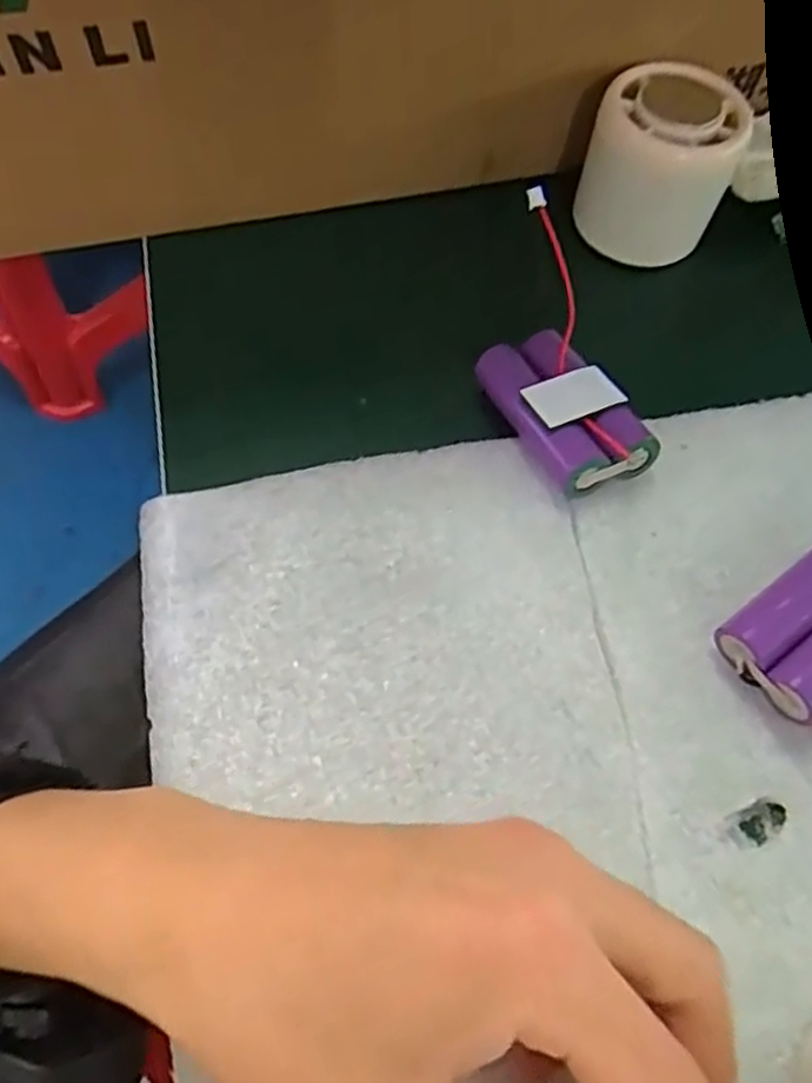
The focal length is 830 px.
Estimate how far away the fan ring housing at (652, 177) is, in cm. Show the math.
Edges: (700, 65), (612, 260)
True span ≈ 8.5 cm
Apparent span = √((700 − 612)² + (260 − 65)²) = 214 px
Distance = focal length × true span ÷ apparent span = 830 × 8.5 ÷ 214 = 33.0 cm
